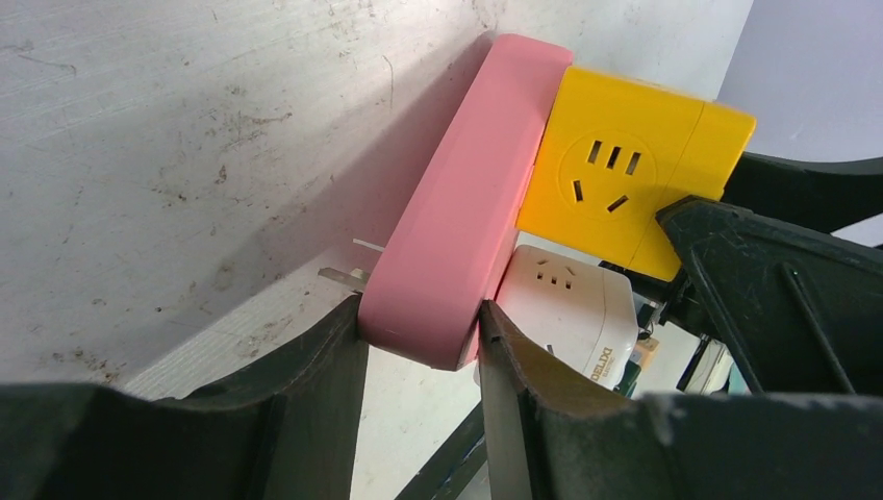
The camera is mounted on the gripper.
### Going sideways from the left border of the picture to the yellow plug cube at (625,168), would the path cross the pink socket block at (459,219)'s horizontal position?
yes

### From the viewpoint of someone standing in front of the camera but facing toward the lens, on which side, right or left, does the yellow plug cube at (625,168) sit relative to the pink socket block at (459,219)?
left

